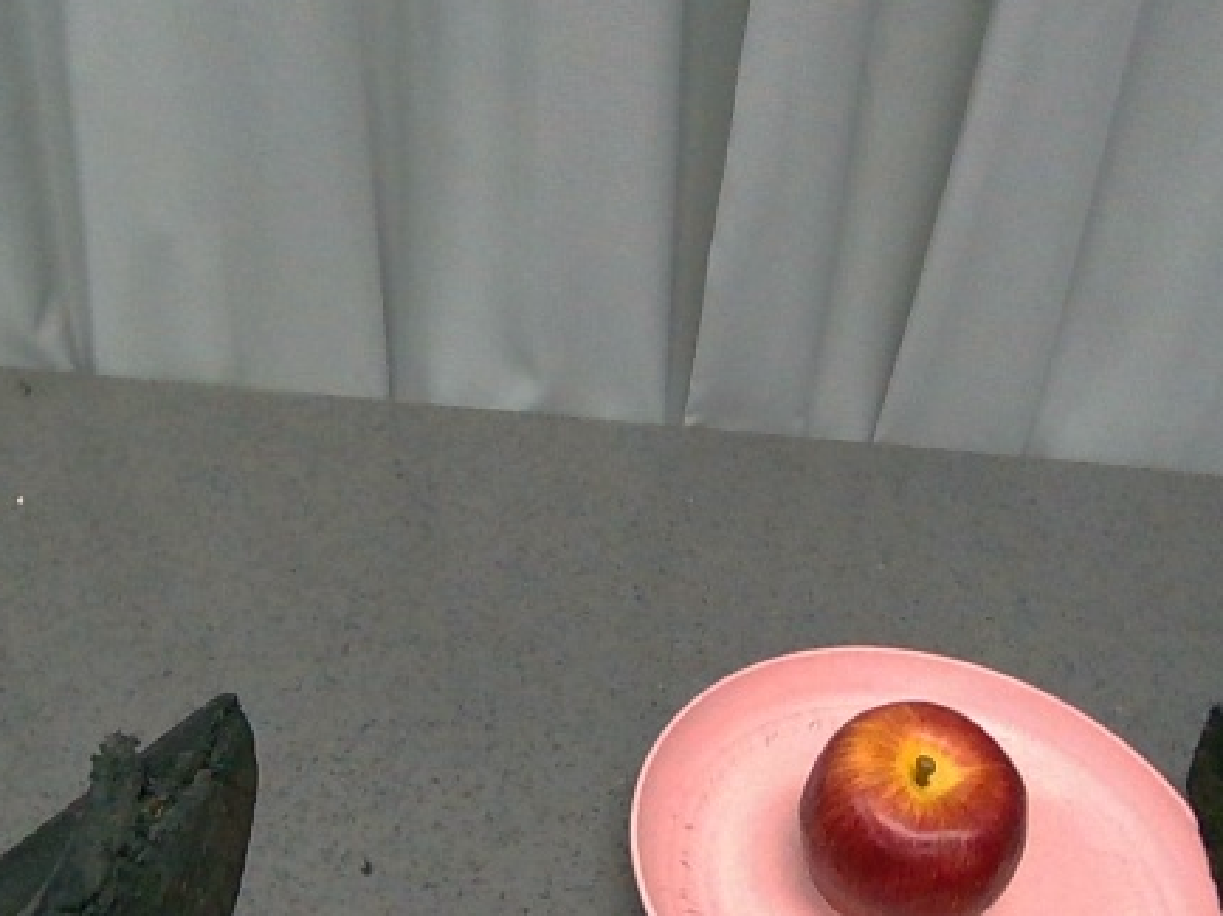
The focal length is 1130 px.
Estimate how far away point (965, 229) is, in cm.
64.9
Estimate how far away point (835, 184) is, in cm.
65.1
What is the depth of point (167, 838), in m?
0.081
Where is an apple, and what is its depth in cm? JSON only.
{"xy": [914, 796], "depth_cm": 38.5}
